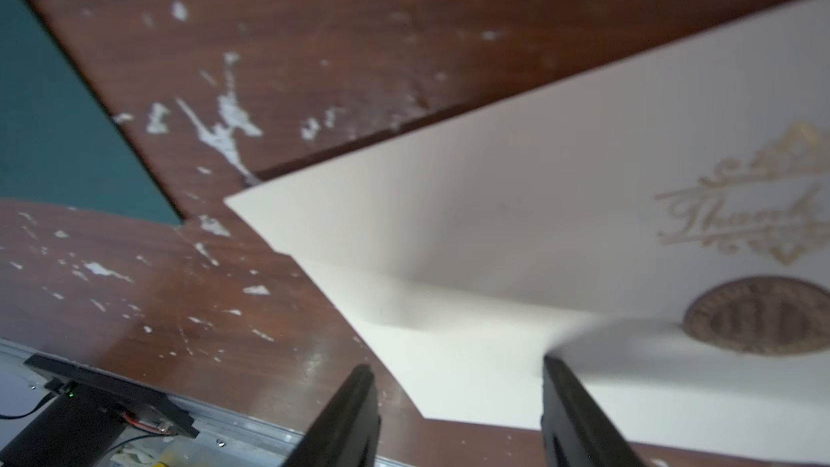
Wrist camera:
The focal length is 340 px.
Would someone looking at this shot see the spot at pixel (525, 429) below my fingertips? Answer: Yes.
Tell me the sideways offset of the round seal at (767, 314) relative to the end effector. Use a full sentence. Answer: The sideways correction needed to align the end effector with the round seal at (767, 314) is 6.7 cm to the right.
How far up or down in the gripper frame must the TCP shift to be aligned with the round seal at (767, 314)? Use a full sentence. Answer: In the eye-in-hand camera, the up/down gap between the gripper's aim and the round seal at (767, 314) is 3.5 cm up.
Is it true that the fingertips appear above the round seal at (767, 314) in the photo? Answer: No.
